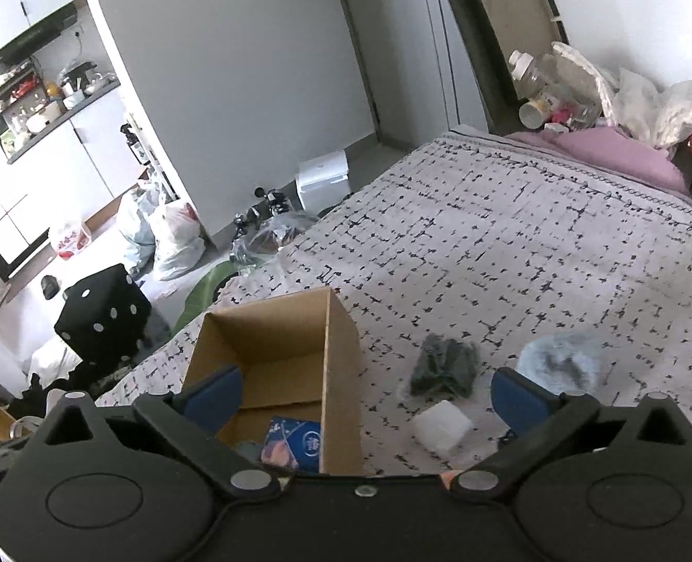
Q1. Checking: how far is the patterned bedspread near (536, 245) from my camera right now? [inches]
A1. about 17.9 inches

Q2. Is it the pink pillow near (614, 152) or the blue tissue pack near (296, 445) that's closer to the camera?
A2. the blue tissue pack

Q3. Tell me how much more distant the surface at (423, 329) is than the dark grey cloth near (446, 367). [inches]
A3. about 3.2 inches

